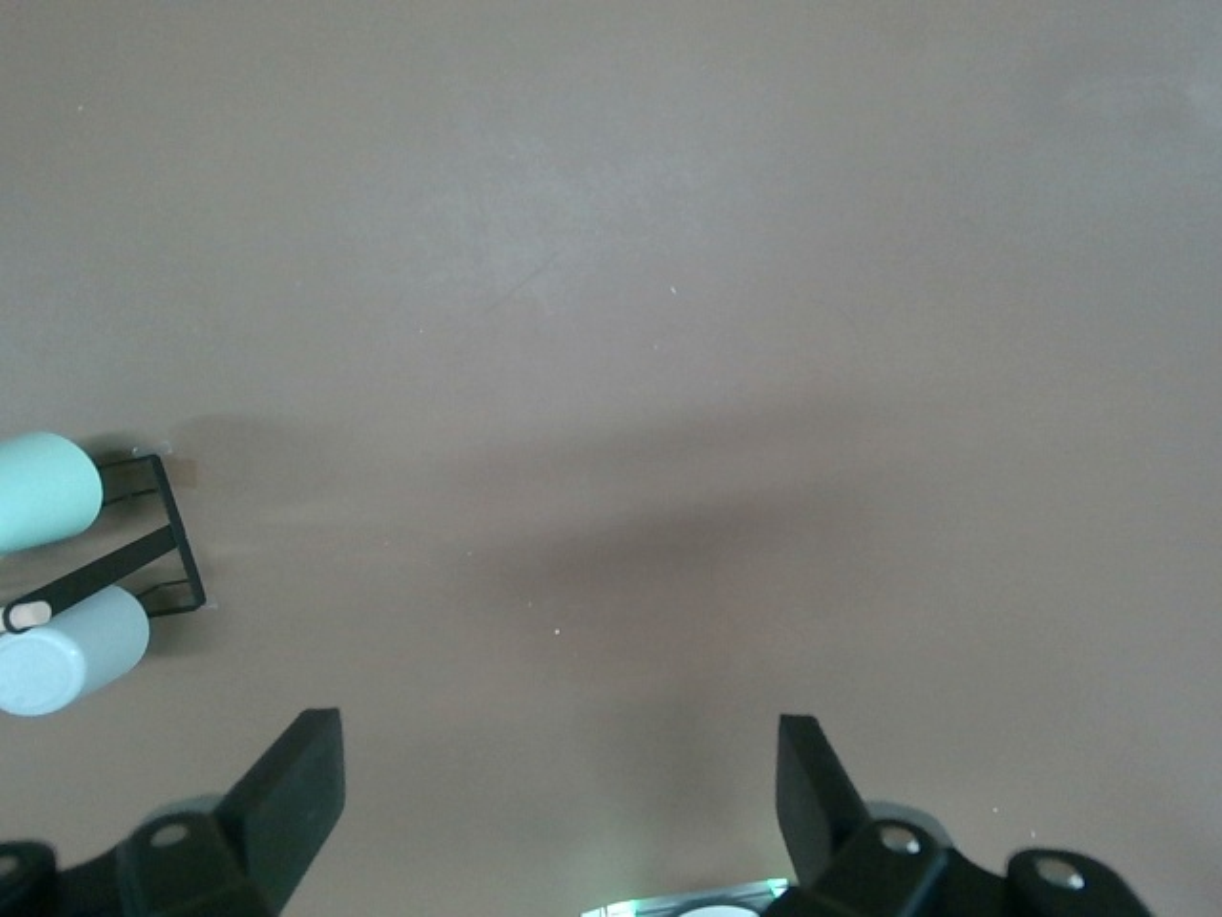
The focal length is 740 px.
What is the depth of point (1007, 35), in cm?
54.1
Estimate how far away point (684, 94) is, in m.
0.543
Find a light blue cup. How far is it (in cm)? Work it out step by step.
Pixel: (48, 476)
Opposite edges: (51, 434), (51, 541)
Size in the image = 541 - 434 = 107 px
Physical size ≈ 7.0 cm
Depth = focal length · physical size / size in the image = 740 · 7.0 / 107 = 48.4 cm
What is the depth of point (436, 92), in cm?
53.7
